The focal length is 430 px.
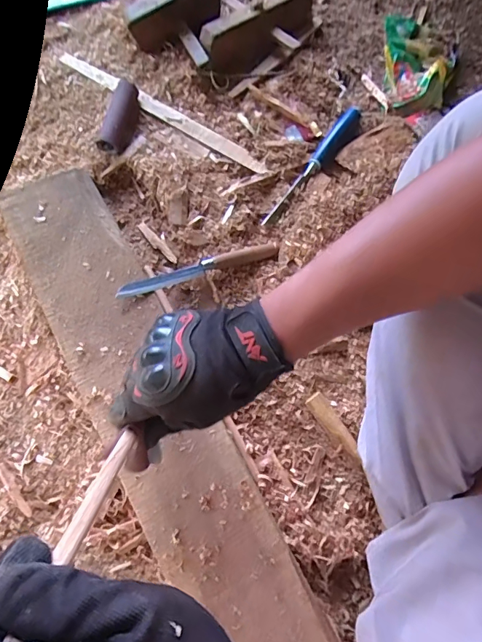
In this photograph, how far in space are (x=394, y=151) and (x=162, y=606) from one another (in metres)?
0.60

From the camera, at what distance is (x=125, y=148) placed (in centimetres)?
59.7

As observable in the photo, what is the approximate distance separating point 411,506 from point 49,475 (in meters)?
0.40

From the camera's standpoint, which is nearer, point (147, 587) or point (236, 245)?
point (147, 587)

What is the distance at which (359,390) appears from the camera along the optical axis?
1.708 ft

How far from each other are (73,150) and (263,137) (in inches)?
10.48

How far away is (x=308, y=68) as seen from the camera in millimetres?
645

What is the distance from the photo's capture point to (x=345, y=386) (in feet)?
1.71

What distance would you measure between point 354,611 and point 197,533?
0.641 ft

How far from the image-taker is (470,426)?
1.220ft

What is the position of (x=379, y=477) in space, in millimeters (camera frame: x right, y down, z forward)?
(144, 163, 441)

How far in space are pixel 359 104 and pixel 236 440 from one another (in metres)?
0.52

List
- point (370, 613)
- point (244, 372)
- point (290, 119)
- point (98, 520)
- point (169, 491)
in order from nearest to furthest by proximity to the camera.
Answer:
1. point (244, 372)
2. point (370, 613)
3. point (169, 491)
4. point (98, 520)
5. point (290, 119)

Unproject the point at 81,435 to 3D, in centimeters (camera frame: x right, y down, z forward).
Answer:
(-19.3, 13.9, 51.4)

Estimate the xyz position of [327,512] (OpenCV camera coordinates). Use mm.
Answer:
(100, 221, 491)

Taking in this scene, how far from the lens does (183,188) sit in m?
0.56

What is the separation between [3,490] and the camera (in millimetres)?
497

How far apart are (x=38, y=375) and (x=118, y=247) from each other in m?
0.19

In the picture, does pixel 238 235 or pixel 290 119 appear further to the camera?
pixel 290 119

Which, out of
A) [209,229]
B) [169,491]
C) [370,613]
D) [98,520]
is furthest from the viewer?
[209,229]

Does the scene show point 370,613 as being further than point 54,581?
Yes

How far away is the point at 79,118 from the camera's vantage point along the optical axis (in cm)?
60.8

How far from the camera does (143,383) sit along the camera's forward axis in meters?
0.33
